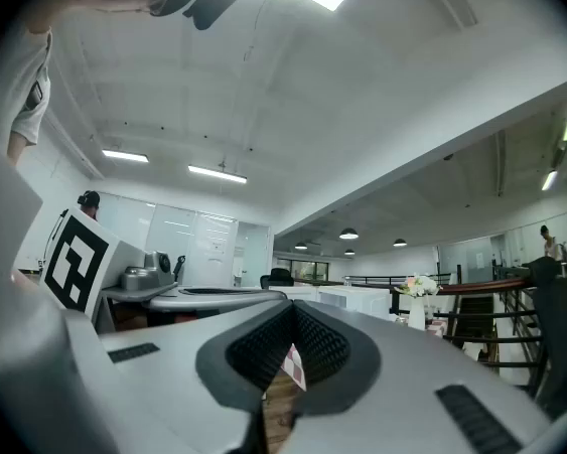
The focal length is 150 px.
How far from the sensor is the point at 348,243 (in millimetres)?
5868

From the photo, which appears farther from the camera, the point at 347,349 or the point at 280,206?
the point at 280,206

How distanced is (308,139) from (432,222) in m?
4.68

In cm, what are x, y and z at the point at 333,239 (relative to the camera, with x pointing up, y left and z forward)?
(-49.6, -205.4, 593.8)

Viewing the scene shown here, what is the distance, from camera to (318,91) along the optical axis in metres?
1.91

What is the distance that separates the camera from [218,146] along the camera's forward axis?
10.408 feet

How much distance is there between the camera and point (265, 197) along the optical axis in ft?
14.61

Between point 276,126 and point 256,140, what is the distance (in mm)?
578

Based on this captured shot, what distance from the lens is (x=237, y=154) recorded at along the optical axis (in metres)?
3.39

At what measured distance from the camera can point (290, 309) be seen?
0.10 metres

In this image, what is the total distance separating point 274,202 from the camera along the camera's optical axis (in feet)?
14.85

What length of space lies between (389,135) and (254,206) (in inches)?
142.89

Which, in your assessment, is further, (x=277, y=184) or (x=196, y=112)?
(x=277, y=184)

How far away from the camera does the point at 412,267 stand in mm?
4131

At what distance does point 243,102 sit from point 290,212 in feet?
8.29

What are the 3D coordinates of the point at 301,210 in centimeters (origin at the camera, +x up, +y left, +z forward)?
(34.0, -37.9, 314.1)

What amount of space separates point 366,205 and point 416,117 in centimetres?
323.1

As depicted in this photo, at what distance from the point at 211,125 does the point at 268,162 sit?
1.52 m

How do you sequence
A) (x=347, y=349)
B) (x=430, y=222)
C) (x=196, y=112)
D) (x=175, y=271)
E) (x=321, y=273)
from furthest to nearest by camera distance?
1. (x=321, y=273)
2. (x=430, y=222)
3. (x=175, y=271)
4. (x=196, y=112)
5. (x=347, y=349)

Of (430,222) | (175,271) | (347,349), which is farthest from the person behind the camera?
(430,222)

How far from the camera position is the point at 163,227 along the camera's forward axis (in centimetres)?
326.4

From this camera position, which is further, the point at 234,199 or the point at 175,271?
the point at 234,199

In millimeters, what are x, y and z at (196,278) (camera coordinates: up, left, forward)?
(-1224, 2102, 3322)
